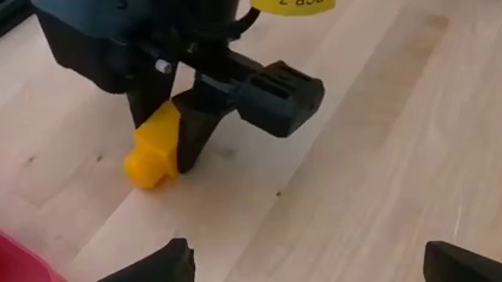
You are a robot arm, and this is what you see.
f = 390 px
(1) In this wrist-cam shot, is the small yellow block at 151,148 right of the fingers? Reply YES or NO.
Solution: NO
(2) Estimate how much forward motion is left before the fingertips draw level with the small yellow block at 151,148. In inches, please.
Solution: Approx. 6.5 in
